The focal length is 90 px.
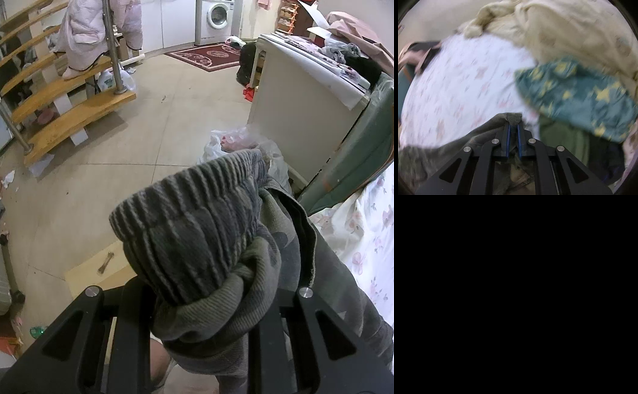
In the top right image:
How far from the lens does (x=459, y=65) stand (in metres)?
0.408

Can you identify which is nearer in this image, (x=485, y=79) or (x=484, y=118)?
(x=484, y=118)

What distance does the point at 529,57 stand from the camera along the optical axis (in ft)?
1.223

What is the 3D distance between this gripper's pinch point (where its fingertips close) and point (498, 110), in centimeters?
13.6

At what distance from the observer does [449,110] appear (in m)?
0.276

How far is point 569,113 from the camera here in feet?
0.545

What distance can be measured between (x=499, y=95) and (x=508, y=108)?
0.054 m

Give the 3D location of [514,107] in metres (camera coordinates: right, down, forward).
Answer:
(-0.001, 0.021, 0.254)

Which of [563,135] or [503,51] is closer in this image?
[563,135]

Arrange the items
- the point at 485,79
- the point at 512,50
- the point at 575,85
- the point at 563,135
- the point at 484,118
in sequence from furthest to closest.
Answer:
the point at 512,50 → the point at 485,79 → the point at 484,118 → the point at 575,85 → the point at 563,135

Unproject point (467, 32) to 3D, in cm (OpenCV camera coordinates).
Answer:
(-41.6, -60.0, 57.2)

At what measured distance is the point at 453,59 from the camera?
1.509 feet

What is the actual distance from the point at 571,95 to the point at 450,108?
0.382 metres

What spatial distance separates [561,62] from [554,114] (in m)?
0.147

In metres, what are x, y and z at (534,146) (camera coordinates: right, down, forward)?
(0.016, 0.038, 0.067)

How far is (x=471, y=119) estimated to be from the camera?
0.252 m

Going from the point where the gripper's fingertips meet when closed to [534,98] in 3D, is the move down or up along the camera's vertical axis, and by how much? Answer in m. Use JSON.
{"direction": "up", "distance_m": 0.040}

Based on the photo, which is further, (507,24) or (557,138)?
(507,24)

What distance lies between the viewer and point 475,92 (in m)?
0.300

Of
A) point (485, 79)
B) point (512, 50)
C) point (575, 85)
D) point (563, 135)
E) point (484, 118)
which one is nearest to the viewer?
point (563, 135)

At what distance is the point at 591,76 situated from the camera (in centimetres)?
18.0

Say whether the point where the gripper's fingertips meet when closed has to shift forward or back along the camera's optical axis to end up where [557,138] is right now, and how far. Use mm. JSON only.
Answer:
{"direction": "forward", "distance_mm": 27}

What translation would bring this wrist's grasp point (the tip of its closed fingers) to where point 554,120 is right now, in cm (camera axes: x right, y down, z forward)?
(8.2, 0.7, 5.1)

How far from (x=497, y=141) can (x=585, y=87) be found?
0.226 metres

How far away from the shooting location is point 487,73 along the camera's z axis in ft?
1.126

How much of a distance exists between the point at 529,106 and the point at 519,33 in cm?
39.6

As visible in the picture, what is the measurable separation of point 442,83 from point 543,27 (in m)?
0.501
